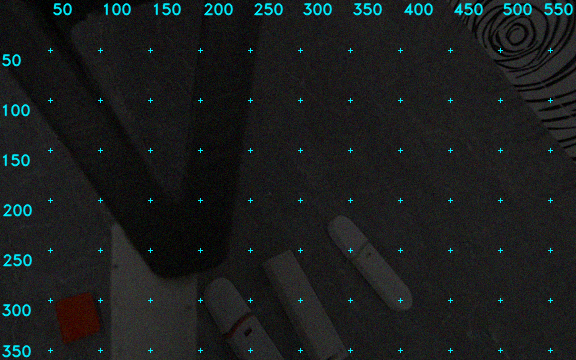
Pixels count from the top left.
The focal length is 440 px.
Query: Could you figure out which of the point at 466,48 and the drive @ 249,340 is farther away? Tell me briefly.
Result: The point at 466,48, it's more distant.
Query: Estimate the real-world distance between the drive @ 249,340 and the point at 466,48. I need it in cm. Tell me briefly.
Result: About 39.9 centimetres, straight-line.
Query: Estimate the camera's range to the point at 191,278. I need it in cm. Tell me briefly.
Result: About 9.2 centimetres from the camera.
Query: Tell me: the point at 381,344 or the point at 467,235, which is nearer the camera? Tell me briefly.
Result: The point at 381,344, I think.
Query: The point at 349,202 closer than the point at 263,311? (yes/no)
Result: No
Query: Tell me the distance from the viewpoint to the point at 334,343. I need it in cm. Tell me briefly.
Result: About 24.8 centimetres from the camera.
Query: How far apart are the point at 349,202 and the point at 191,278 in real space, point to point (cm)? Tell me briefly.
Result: Approximately 23.0 centimetres.
